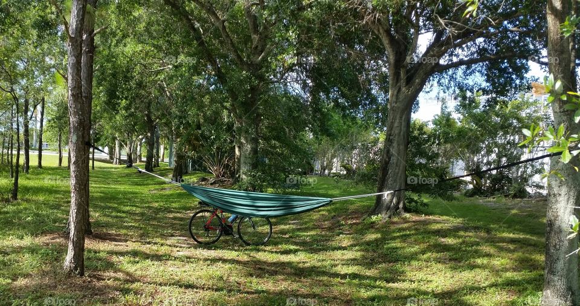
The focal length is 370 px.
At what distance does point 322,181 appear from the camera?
15758mm

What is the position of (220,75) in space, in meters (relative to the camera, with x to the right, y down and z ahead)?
(-1.60, -1.78, 8.52)

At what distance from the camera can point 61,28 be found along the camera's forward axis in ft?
24.8

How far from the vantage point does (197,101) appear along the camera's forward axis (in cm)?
854

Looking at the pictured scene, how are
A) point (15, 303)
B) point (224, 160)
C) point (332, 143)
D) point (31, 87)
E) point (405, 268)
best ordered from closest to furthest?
point (15, 303), point (405, 268), point (31, 87), point (224, 160), point (332, 143)

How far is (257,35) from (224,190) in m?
4.95

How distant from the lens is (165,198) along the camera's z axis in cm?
984

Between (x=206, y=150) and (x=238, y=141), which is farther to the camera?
(x=206, y=150)

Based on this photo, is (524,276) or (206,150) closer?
(524,276)

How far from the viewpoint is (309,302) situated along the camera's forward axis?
3.27 metres

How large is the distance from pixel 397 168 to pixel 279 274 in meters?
3.12

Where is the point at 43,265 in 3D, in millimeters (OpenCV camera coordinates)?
(-2356, 1076, 3520)

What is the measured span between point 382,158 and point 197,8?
5.37 meters

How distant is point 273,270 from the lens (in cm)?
418

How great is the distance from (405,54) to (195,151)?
929cm

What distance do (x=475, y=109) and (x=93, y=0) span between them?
38.7 ft

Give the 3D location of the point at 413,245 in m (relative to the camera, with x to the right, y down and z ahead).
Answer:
(1.70, 1.27, 5.07)

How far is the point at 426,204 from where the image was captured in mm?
6816

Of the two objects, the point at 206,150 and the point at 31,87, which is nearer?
the point at 31,87

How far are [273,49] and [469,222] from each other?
15.0ft

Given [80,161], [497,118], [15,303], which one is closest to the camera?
[15,303]

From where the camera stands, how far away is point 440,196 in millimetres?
6703

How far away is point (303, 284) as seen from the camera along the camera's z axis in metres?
3.76
